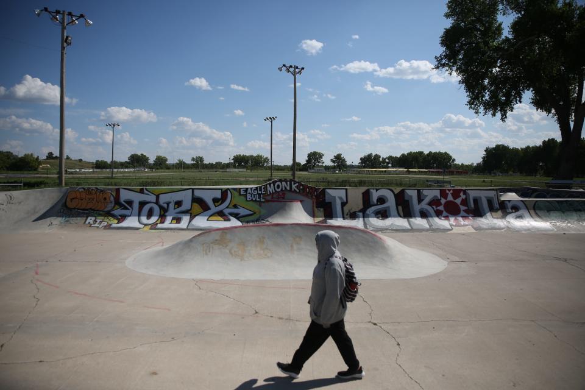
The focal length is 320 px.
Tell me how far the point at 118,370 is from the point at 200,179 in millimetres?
44188

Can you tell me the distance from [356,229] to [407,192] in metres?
8.43

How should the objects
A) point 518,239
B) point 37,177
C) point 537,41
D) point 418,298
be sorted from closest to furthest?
point 418,298
point 518,239
point 537,41
point 37,177

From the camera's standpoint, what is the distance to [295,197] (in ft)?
56.8

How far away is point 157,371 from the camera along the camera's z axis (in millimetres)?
4059

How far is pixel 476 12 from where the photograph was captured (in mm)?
30859

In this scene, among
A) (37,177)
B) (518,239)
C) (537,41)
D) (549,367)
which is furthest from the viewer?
(37,177)

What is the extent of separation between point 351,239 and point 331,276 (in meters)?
6.43

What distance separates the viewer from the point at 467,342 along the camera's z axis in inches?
193

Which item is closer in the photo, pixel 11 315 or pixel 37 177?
pixel 11 315

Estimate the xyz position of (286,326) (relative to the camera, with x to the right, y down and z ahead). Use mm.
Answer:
(-97, 2195, 5430)

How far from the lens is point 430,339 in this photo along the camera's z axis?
5.00 m

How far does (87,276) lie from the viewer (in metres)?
7.95

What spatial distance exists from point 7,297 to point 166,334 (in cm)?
404

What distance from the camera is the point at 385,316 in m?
5.82

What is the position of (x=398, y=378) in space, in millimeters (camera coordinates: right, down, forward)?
(1287, 2229, 3953)

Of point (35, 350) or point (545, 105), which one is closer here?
point (35, 350)

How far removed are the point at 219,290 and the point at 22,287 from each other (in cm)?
435

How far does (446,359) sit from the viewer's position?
14.4 feet

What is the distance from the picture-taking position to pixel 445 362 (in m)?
4.32

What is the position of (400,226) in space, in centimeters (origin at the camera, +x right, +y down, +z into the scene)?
(523, 153, 1580)

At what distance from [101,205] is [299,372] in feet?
51.4

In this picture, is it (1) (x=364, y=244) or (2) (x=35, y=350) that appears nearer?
(2) (x=35, y=350)
